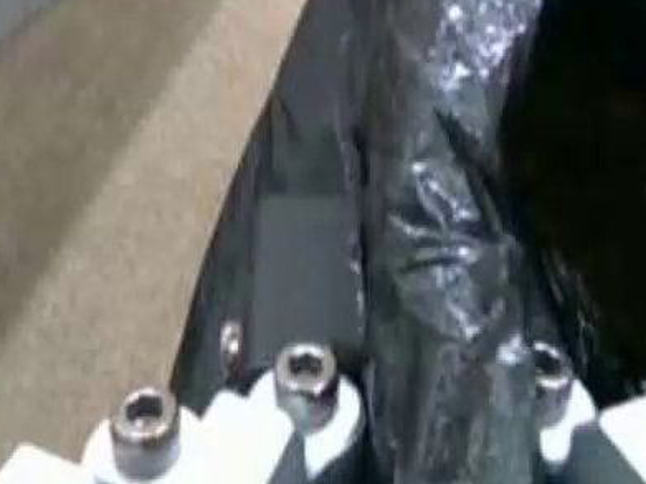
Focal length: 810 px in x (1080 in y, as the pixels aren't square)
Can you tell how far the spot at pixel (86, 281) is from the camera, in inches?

21 inches

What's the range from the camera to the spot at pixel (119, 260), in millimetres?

543 millimetres

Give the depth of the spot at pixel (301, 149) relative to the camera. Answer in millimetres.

128 millimetres

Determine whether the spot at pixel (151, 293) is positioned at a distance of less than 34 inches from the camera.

yes

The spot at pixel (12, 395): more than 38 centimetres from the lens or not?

yes

